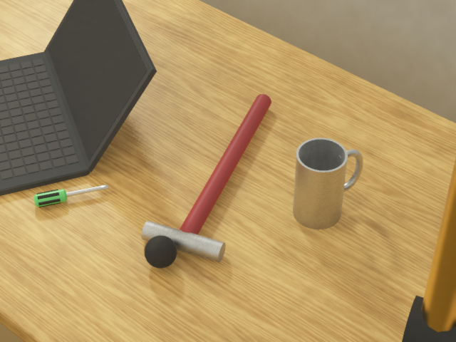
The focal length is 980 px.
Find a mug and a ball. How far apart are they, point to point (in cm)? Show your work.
Mug: pixel (320, 186), depth ≈ 127.4 cm
Ball: pixel (160, 251), depth ≈ 125.1 cm
Offset across the image ≈ 22.4 cm
Depth offset = 127.4 − 125.1 = 2.3 cm
Total distance = √(offset across the image² + depth offset²) = √(22.4² + 2.3²) = 22.5 cm
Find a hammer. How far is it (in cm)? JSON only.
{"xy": [212, 192], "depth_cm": 134.9}
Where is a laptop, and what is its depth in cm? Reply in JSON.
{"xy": [70, 96], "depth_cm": 149.5}
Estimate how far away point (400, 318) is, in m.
1.219
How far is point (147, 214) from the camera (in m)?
1.352
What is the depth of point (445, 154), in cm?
144.1
